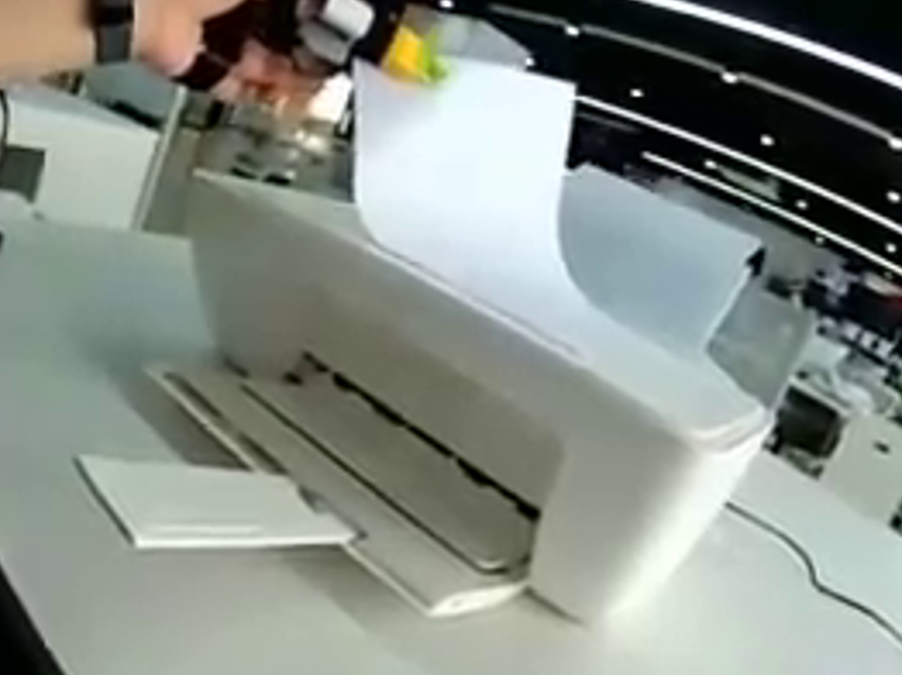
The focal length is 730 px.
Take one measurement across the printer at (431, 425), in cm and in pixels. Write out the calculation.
True size: about 15.4 cm
Edge pixels: (372, 570), (483, 300)
Size in pixels = sqrt((483 - 372)^2 + (570 - 300)^2) = 292 px
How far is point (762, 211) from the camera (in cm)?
441.0
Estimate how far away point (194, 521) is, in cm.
28.7
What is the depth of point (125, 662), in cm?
26.3
